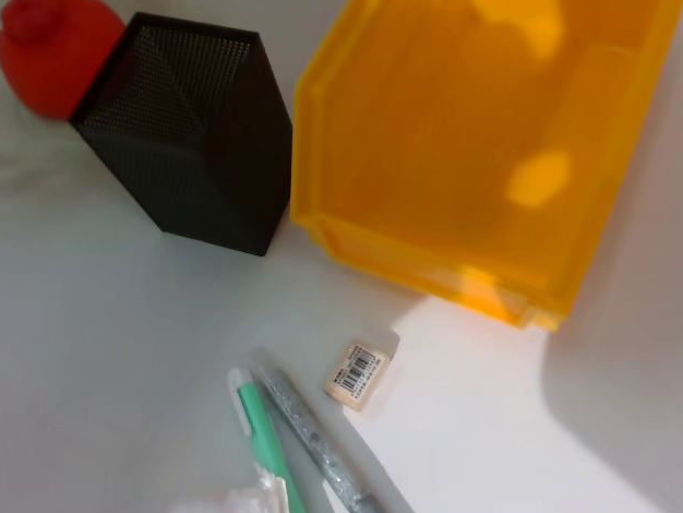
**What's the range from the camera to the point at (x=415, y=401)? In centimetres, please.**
33.8 cm.

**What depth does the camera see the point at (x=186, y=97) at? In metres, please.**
0.351 m.

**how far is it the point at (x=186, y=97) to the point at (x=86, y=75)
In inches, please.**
4.8 in.

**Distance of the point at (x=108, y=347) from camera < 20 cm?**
No.

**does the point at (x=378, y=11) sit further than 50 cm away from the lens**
No.

